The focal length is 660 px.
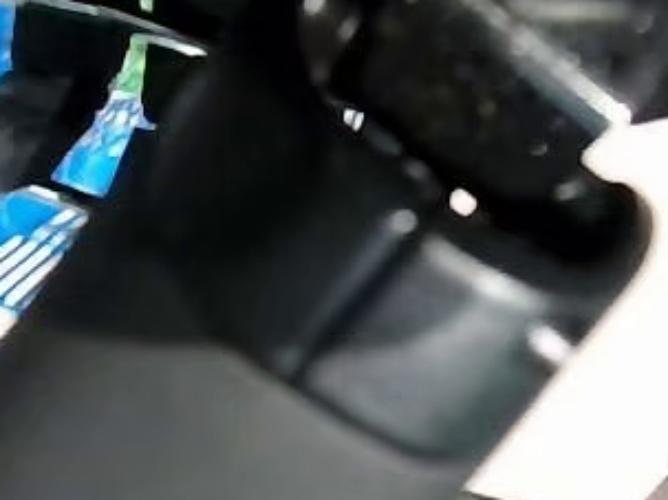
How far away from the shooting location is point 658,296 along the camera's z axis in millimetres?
914

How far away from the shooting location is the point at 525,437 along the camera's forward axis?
0.97m

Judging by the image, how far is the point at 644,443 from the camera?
1087 mm

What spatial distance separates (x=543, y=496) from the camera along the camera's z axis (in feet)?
3.50

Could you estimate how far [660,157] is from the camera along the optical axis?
791 millimetres

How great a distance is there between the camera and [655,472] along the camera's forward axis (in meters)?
1.14
